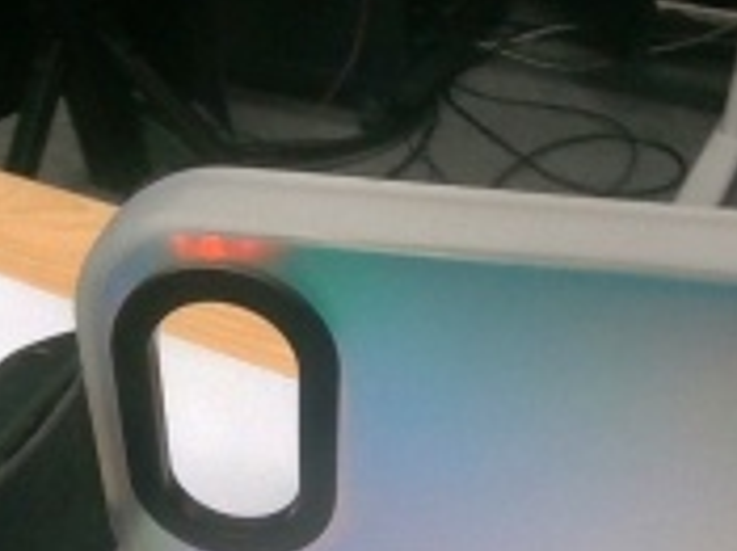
How much extra distance from the camera does the point at 216,23 have compared with the point at 414,490?
Answer:
54.9 inches
How much extra distance from the camera does the point at 284,443 have compared with the point at 419,523?
Answer:
12.6 inches
Depth of the point at 452,355 from the viewer?
Answer:
2.7 inches
The point at 389,325 — depth?
Answer:
2.7 inches
